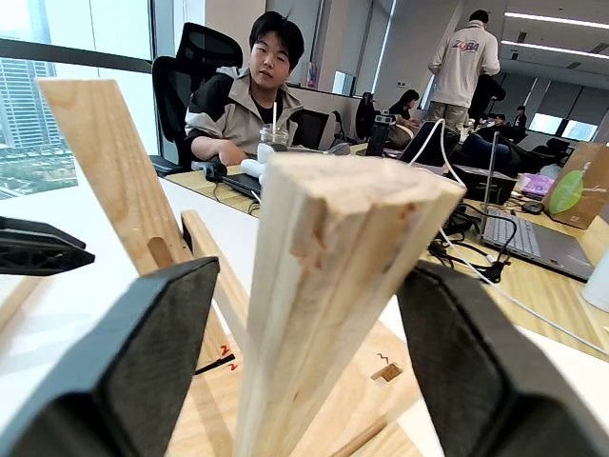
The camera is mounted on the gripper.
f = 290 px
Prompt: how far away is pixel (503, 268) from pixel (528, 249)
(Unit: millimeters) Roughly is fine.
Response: 144

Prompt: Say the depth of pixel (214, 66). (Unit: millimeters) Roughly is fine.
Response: 1324

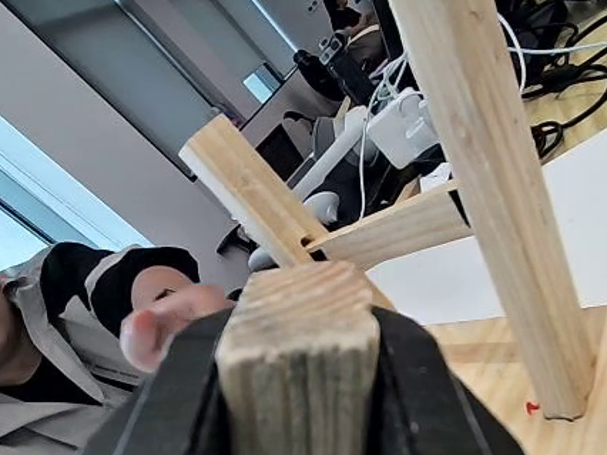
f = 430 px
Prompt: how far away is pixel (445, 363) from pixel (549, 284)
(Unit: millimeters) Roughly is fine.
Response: 121

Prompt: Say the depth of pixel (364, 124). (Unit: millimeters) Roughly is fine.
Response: 711

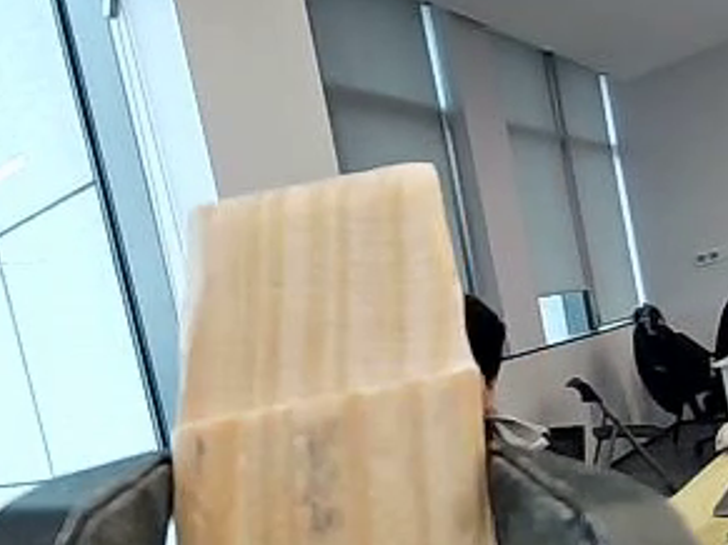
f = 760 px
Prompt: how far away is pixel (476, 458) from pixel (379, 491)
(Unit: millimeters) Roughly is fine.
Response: 13

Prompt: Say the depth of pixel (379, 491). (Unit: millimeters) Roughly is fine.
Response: 91

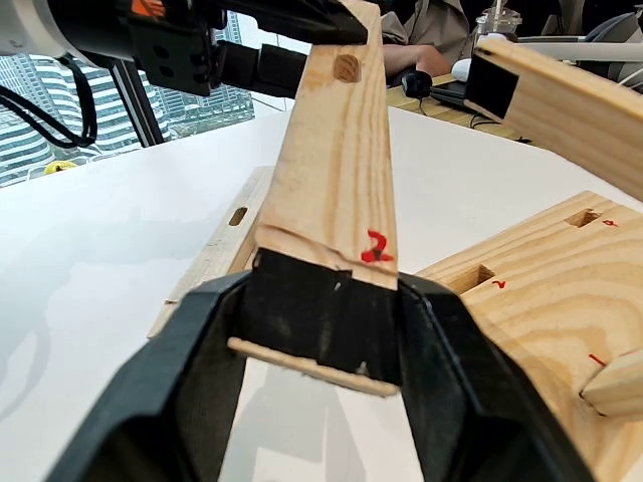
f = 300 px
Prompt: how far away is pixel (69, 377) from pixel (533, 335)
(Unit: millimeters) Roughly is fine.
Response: 282

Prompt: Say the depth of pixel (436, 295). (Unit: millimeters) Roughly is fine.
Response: 76

